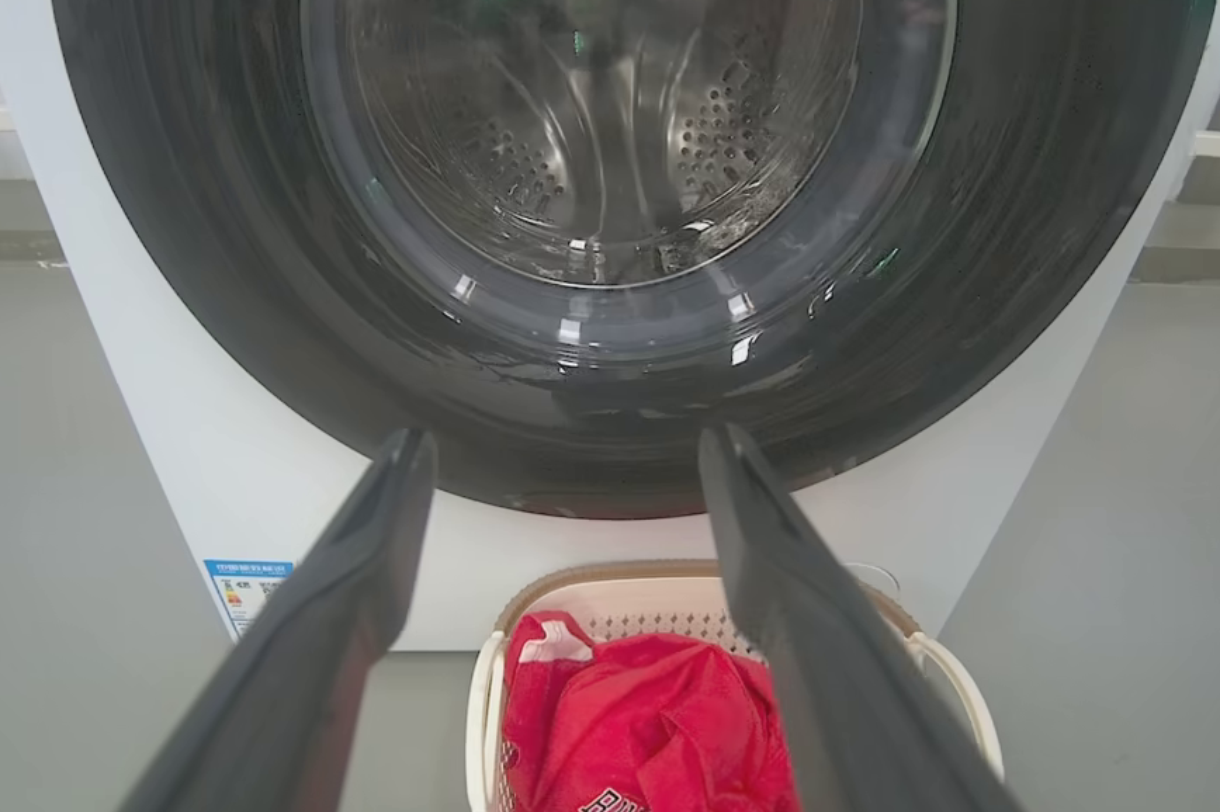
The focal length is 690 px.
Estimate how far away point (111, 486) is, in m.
0.74
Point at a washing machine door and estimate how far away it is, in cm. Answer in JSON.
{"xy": [637, 406], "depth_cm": 38.5}
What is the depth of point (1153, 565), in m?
0.66
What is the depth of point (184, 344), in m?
0.39
